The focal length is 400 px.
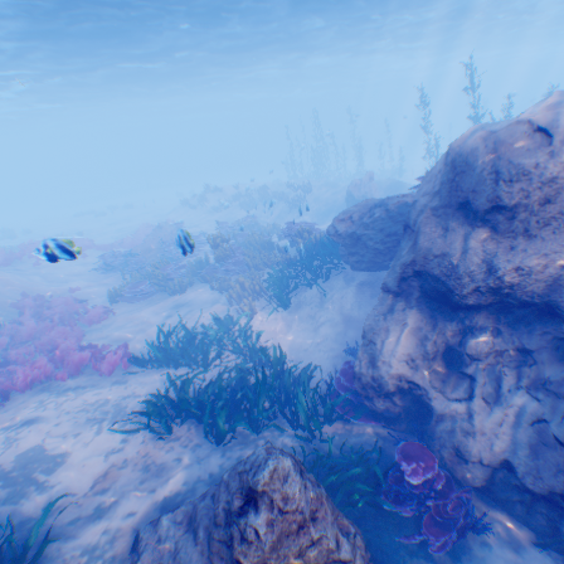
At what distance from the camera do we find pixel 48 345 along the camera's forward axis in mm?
14128

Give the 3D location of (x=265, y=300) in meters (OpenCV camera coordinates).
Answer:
(-0.57, 0.64, 14.51)

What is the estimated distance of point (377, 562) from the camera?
6.13 metres

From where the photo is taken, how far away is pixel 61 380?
1141 centimetres

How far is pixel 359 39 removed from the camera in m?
34.7

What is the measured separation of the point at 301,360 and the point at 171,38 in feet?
81.3

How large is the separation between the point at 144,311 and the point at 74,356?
15.8 ft

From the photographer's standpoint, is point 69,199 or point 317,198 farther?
point 69,199

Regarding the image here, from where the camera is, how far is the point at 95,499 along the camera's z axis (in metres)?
7.19

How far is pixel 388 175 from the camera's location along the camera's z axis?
137 feet

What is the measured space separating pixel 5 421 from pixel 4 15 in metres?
19.3

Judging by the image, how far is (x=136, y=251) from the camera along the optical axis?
22273 millimetres

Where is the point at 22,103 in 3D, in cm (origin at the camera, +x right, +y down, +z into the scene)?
(-2718, -1879, 4339)

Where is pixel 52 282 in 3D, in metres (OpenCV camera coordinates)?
(-11.41, 0.00, 20.82)

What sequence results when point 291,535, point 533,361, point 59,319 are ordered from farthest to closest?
point 59,319
point 533,361
point 291,535

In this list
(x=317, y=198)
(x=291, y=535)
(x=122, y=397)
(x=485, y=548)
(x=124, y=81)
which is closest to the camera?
(x=291, y=535)

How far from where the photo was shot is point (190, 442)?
8.22m

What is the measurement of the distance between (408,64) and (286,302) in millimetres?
56305

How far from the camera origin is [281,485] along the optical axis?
185 inches

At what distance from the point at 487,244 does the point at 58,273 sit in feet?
72.1

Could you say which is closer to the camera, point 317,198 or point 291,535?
point 291,535

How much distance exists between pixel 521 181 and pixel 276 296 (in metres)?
8.97

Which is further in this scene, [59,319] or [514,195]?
[59,319]
